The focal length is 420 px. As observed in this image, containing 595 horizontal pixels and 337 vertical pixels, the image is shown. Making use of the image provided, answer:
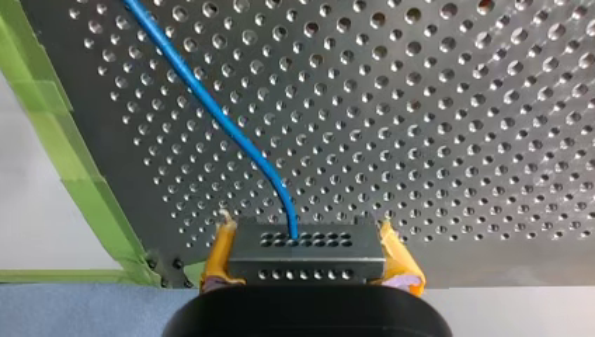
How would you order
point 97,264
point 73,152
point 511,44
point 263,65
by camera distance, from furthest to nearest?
point 97,264
point 73,152
point 263,65
point 511,44

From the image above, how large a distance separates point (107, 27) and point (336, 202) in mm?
209

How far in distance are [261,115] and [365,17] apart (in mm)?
99

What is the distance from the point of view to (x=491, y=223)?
344 millimetres

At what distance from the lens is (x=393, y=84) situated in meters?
0.278

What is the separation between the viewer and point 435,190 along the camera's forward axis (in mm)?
329

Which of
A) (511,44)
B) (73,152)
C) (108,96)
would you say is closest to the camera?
(511,44)

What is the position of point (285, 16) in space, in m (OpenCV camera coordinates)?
(-0.008, -0.100, 0.258)

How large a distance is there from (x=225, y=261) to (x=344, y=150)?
21.2cm

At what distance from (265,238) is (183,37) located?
0.200 m

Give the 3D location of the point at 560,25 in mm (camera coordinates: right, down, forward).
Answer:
(150, -89, 243)

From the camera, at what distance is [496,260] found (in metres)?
0.370

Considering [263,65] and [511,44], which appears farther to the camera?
[263,65]

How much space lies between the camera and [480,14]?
0.802ft

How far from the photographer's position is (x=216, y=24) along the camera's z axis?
0.267 metres

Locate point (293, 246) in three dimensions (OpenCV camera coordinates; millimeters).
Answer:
(-1, 18, 116)

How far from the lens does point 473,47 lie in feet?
0.842

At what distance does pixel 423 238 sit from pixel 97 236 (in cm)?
31.0

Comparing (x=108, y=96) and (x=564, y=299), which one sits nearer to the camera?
(x=108, y=96)

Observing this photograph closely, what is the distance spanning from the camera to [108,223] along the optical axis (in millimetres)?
403

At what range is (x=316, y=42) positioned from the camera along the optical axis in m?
0.266

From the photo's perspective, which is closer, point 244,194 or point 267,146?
point 267,146

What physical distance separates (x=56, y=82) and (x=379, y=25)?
0.232m
